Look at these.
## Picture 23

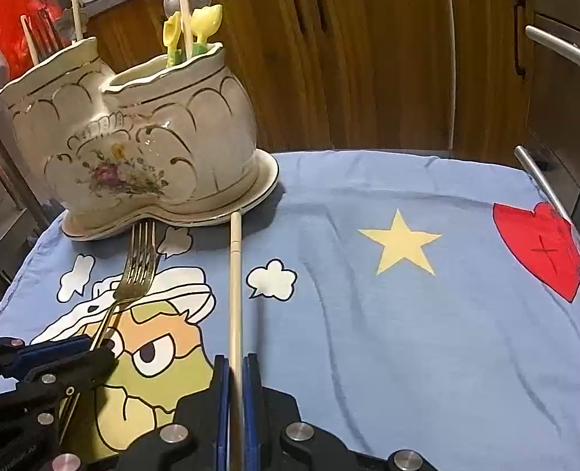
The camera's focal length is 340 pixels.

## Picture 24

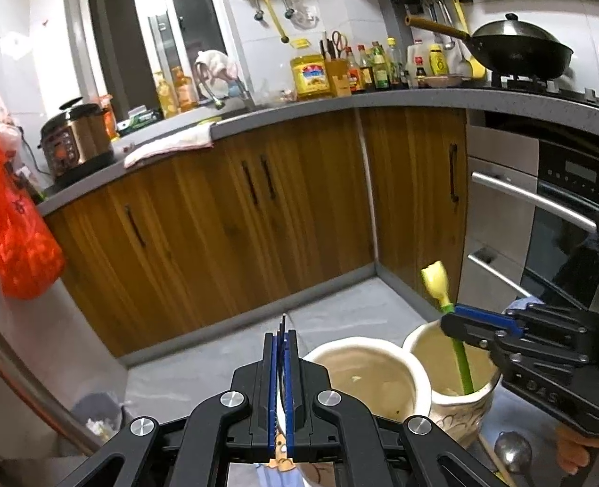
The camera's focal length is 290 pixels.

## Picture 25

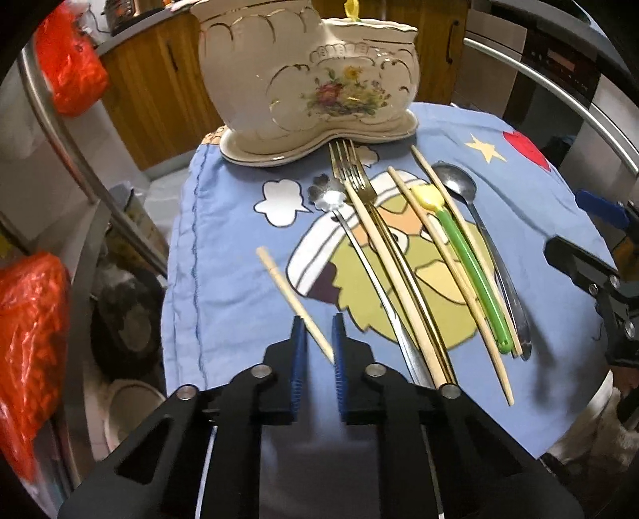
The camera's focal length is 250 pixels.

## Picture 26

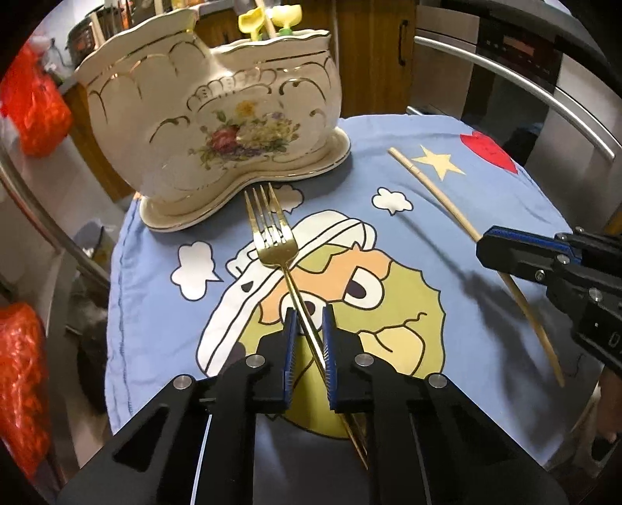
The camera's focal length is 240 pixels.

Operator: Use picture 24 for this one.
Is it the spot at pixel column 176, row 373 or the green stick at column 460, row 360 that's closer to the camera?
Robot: the green stick at column 460, row 360
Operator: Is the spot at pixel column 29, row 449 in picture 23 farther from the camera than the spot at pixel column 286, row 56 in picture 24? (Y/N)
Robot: N
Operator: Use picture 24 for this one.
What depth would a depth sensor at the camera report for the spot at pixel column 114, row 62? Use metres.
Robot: ~1.091 metres
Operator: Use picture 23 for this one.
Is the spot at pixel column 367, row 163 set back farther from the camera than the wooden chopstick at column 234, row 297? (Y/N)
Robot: Y
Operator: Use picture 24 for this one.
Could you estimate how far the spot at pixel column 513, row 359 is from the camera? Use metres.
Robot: ~0.115 metres
